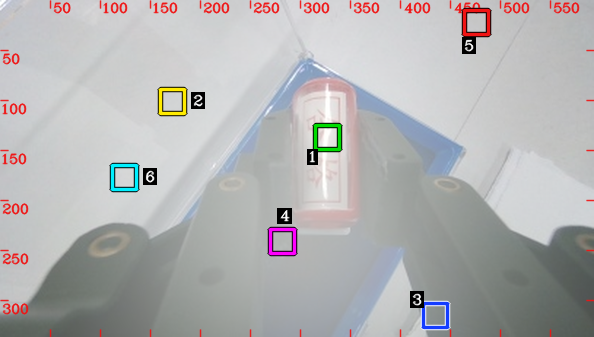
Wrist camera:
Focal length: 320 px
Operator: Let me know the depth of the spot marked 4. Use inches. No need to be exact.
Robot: 4 inches
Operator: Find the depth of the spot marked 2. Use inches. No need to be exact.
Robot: 6 inches
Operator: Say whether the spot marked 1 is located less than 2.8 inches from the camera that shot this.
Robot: No
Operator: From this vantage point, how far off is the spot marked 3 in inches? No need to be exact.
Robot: 3 inches
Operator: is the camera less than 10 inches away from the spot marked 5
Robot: Yes
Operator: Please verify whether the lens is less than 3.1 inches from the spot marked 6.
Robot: No
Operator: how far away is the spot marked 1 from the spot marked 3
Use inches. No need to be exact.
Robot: 2 inches
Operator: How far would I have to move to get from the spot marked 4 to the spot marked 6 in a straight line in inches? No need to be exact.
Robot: 4 inches
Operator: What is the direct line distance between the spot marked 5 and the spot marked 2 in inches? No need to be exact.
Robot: 7 inches
